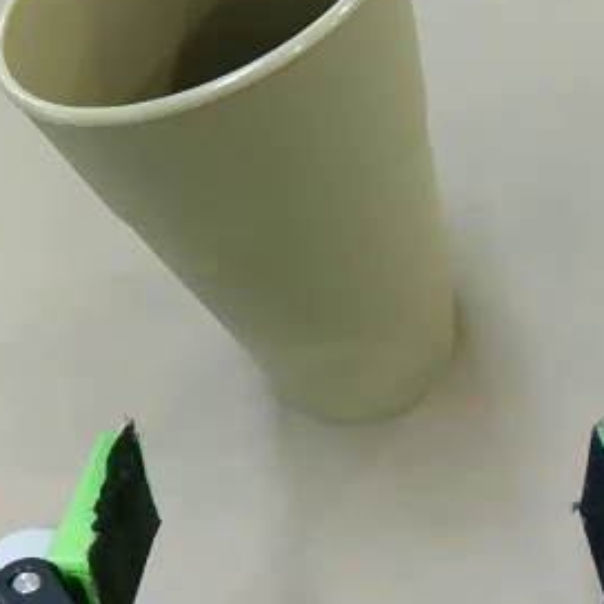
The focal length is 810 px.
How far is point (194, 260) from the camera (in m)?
0.17
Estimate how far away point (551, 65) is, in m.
0.33
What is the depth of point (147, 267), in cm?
31.4
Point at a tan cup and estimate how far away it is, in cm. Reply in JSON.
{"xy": [209, 47], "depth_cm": 21.2}
